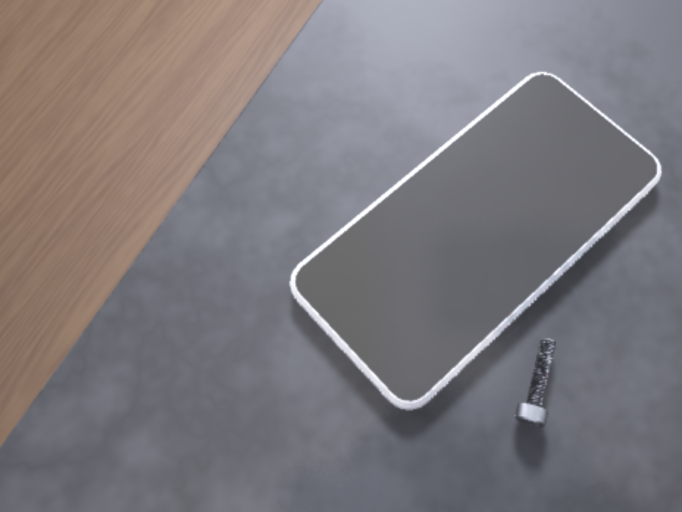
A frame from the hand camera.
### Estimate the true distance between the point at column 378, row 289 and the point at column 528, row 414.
7 centimetres

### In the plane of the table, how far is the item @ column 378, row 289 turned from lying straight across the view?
41 degrees

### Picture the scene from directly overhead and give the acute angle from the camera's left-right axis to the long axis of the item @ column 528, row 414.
71 degrees

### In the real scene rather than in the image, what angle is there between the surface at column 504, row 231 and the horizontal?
0 degrees

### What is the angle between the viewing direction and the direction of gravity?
24 degrees

